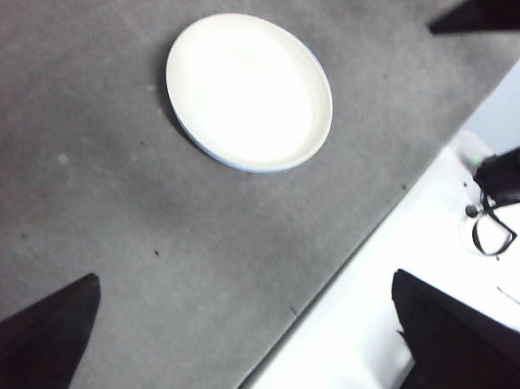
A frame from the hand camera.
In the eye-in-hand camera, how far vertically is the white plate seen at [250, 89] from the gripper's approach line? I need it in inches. Roughly 0.6 inches up.
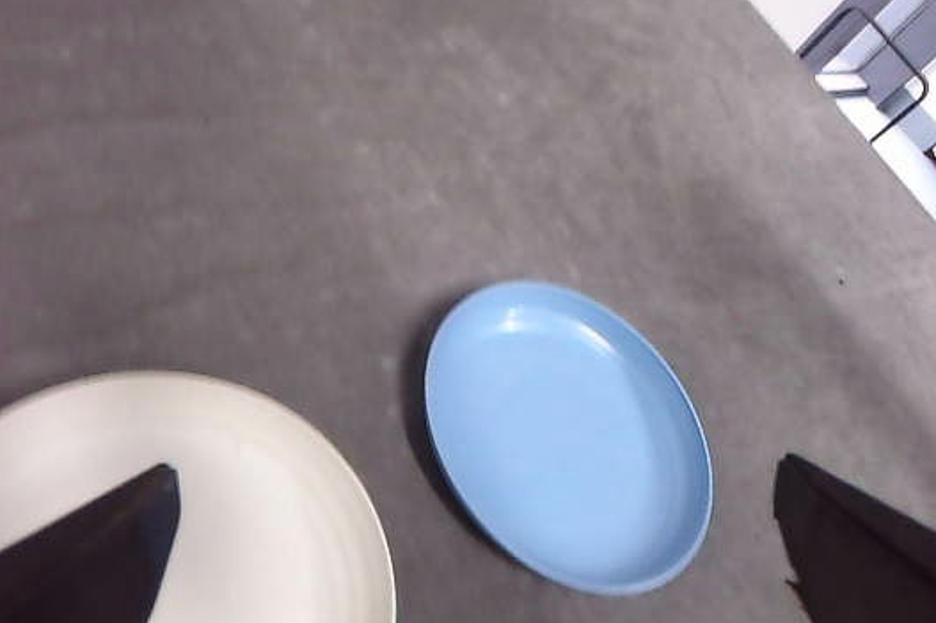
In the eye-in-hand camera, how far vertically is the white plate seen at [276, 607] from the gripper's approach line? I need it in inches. Roughly 7.6 inches down.
